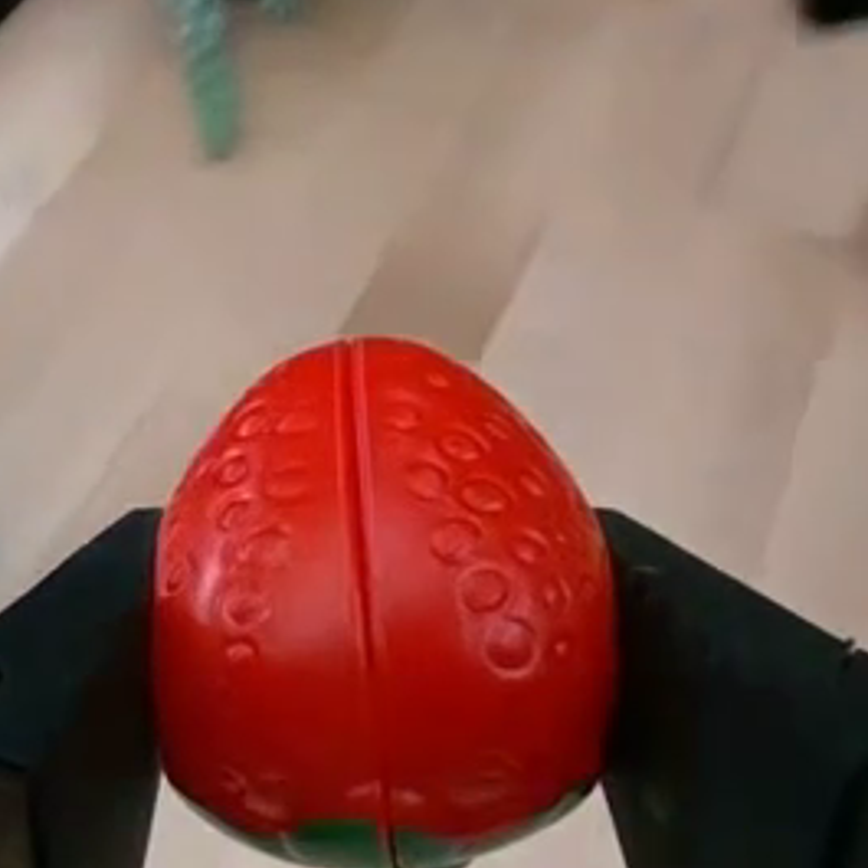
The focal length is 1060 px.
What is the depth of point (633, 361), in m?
0.318
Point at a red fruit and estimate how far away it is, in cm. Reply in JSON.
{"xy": [384, 581], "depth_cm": 7.5}
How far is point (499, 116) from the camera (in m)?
0.396
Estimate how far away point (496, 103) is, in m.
0.401
